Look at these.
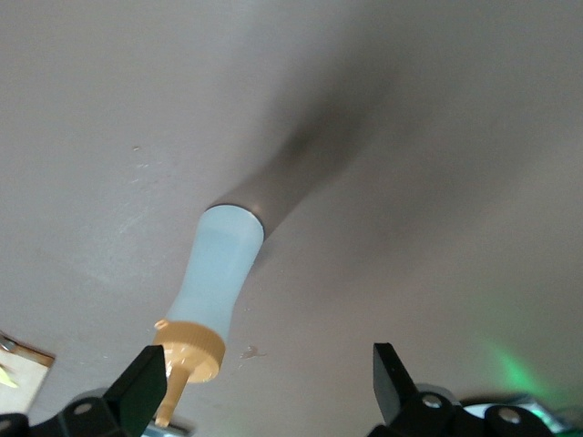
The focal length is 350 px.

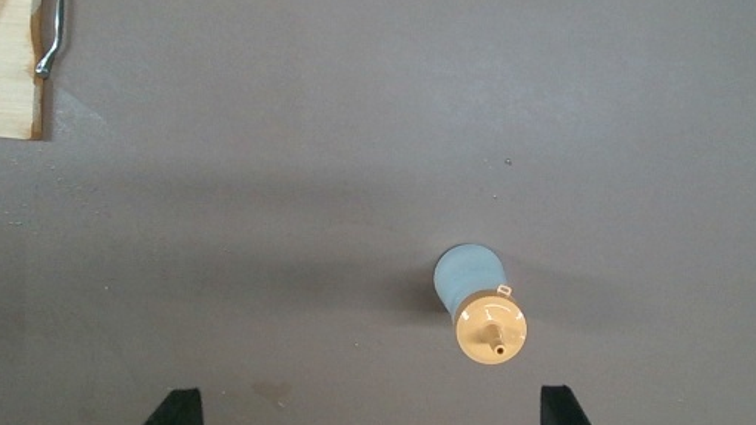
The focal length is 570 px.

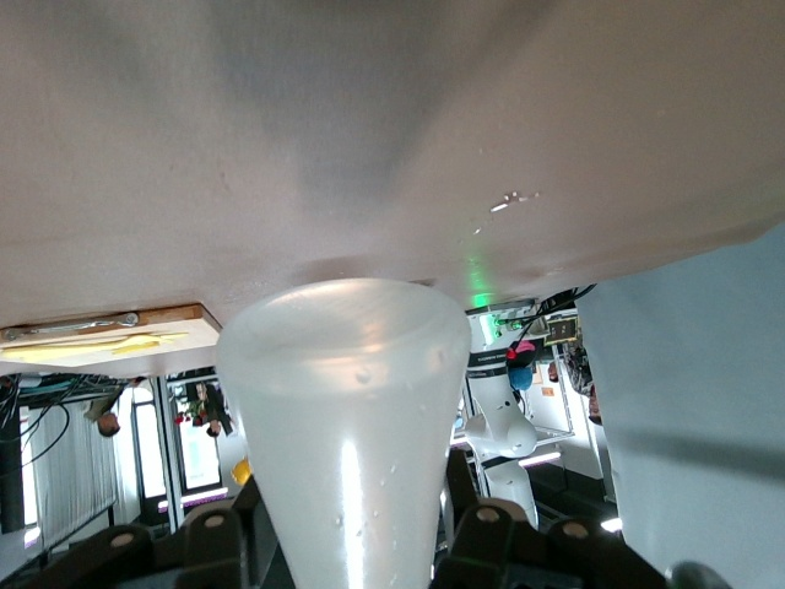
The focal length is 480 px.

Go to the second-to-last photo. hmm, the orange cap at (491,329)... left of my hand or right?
right
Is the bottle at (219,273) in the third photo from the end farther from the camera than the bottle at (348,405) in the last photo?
yes
